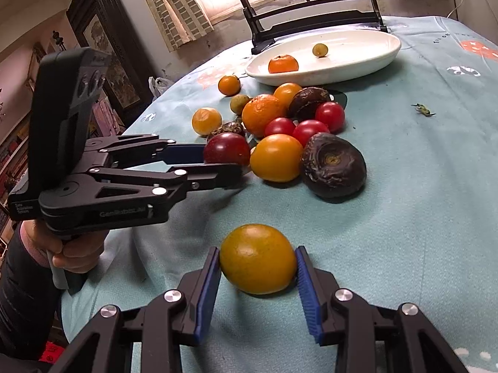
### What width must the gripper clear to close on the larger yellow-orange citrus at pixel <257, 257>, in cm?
roughly 3.8cm

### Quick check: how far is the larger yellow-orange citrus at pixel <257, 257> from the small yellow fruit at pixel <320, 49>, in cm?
roughly 36.2cm

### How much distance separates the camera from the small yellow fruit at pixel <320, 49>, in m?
roughly 0.314m

